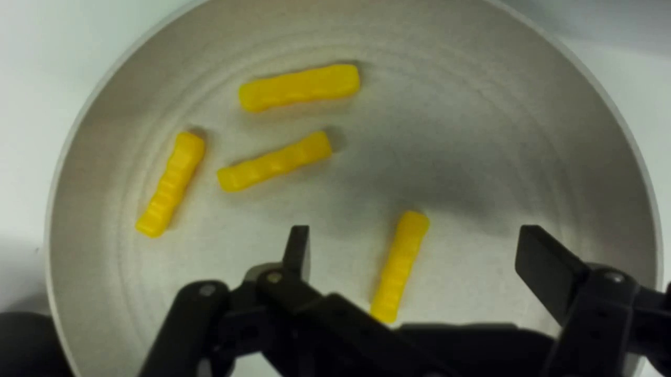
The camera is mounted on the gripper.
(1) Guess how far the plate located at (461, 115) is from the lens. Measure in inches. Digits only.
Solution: 6.7
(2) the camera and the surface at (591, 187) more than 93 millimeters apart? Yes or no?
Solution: Yes
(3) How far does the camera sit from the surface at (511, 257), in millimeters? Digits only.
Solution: 179
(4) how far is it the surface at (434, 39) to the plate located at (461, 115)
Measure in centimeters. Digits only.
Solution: 3.5
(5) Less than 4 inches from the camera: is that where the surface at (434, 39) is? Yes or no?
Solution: No
